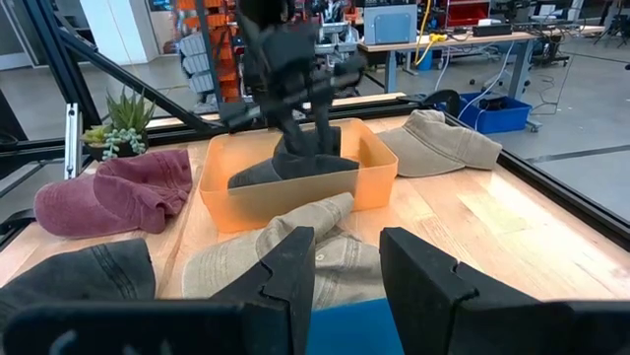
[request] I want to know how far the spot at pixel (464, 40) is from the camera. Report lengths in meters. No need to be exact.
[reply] Looks like 2.3 m.
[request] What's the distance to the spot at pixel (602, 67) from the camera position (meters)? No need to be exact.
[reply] The camera is 4.0 m from the spot at pixel (602, 67).
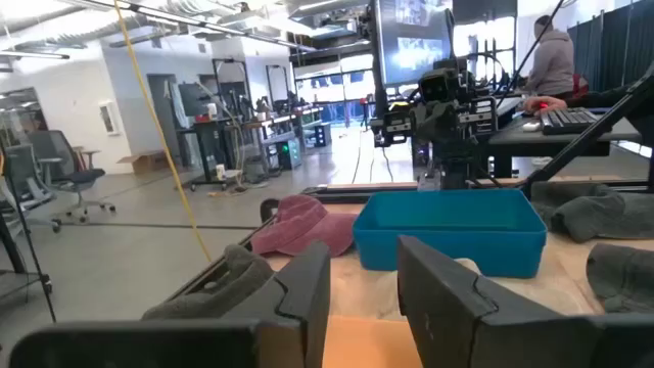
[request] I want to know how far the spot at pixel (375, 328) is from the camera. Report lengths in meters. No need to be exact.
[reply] Looks like 0.3 m.
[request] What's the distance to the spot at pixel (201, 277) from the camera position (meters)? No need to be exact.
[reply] The camera is 0.5 m from the spot at pixel (201, 277).
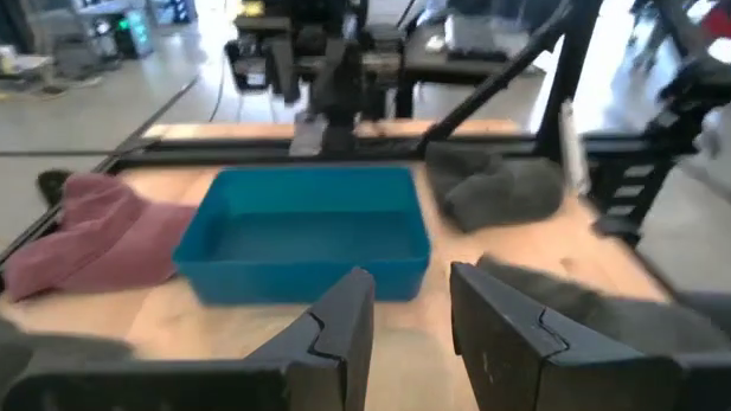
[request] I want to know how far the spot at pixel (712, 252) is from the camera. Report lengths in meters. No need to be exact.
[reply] Looks like 1.6 m.
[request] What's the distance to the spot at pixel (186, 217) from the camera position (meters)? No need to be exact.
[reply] The camera is 0.5 m from the spot at pixel (186, 217).
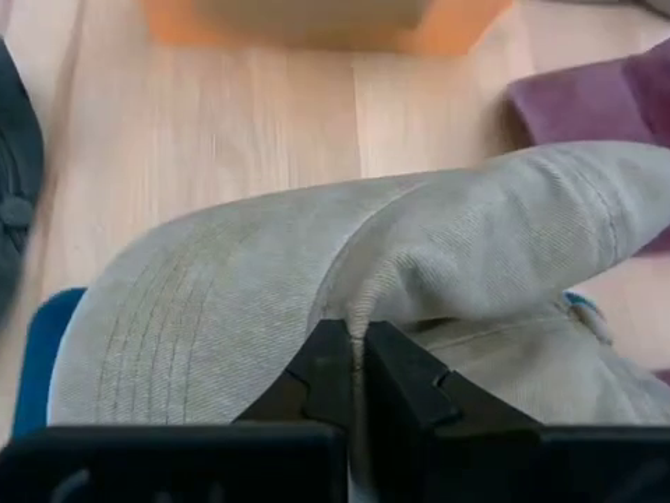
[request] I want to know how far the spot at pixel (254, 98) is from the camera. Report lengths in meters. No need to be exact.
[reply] Looks like 0.3 m.
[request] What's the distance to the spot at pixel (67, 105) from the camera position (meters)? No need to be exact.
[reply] The camera is 0.3 m from the spot at pixel (67, 105).
